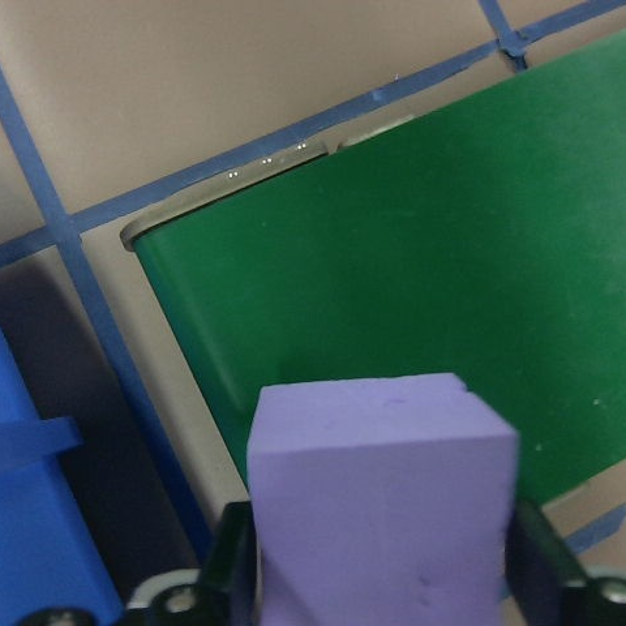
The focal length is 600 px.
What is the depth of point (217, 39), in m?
0.298
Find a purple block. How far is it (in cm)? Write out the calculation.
Pixel: (384, 476)
Edges: (252, 500), (511, 500)
Apparent size = 511 − 252 = 259 px
Physical size ≈ 5.7 cm
Depth = focal length × physical size ÷ apparent size = 600 × 5.7 ÷ 259 = 13.2 cm
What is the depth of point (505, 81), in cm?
23.2
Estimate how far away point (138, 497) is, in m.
0.268
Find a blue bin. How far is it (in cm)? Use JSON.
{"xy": [1, 544], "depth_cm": 17.3}
